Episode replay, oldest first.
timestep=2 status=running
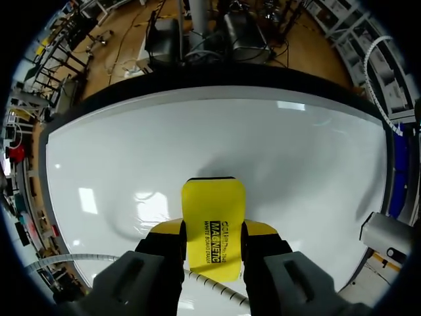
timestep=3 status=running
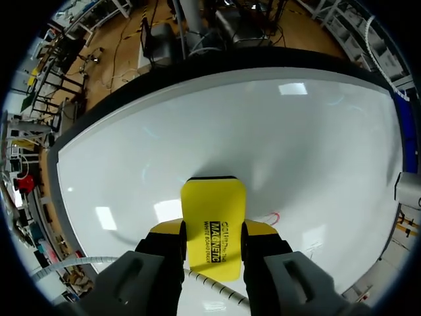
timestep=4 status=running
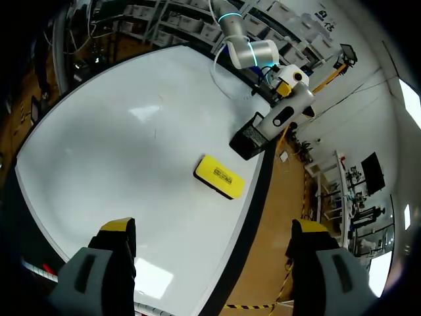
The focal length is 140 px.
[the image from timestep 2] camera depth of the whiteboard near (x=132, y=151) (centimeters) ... 14.3
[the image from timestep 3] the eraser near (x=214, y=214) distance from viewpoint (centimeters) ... 9.2
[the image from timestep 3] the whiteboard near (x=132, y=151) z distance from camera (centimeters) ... 13.7
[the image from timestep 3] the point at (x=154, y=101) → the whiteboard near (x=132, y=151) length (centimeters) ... 6.1
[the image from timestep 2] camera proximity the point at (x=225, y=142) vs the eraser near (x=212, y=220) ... eraser near (x=212, y=220)
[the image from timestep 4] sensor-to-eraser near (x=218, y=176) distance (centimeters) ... 28.6
